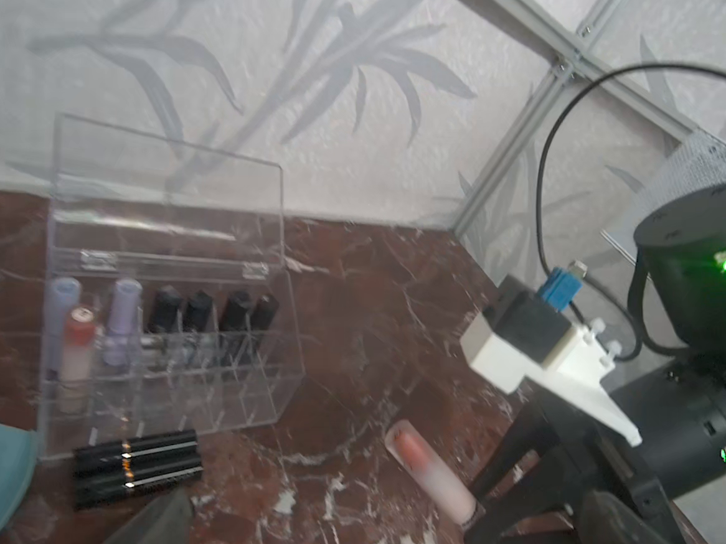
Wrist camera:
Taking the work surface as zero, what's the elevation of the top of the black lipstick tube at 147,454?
0.7 inches

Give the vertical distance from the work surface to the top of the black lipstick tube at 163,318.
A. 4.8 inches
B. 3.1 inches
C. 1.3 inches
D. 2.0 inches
B.

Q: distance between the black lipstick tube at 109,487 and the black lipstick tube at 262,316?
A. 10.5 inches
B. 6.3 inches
B.

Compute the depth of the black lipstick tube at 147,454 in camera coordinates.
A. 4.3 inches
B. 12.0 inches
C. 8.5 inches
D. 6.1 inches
B.

